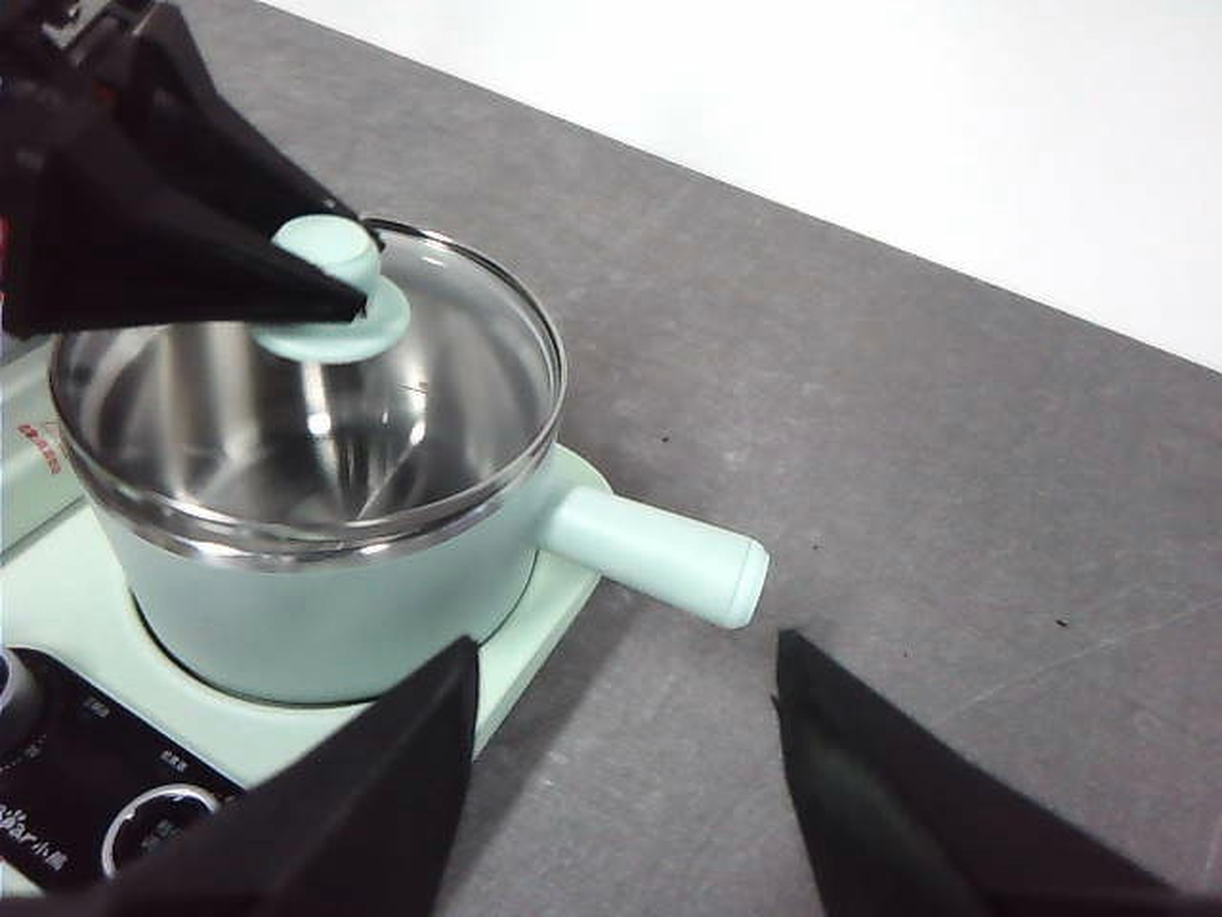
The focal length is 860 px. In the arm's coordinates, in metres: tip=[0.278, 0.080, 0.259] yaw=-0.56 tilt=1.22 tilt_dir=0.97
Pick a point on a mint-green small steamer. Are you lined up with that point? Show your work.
Mint-green small steamer: pixel (287, 593)
Where the gripper would land, going straight down: below the picture
Offset right in the picture ≈ -0.087 m
Offset up in the picture ≈ 0.087 m
Picture right, in the arm's axes = (cos(yaw), sin(yaw)) = (cos(-0.56), sin(-0.56)) = (0.847, -0.531)
Picture up, in the arm's axes = (-sin(yaw), cos(yaw)) = (0.531, 0.847)
Move = offset right × picture right + offset up × picture up = -0.087 × (0.847, -0.531) + 0.087 × (0.531, 0.847) = (-0.027, 0.120) m
Target = tip + move = (0.278, 0.080) + (-0.027, 0.120) = (0.251, 0.200) m
Length of the move = √((-0.027)² + 0.120²) = 0.123 m
Lined up (within 0.02 m)? 0.123 ≥ 0.02, so no
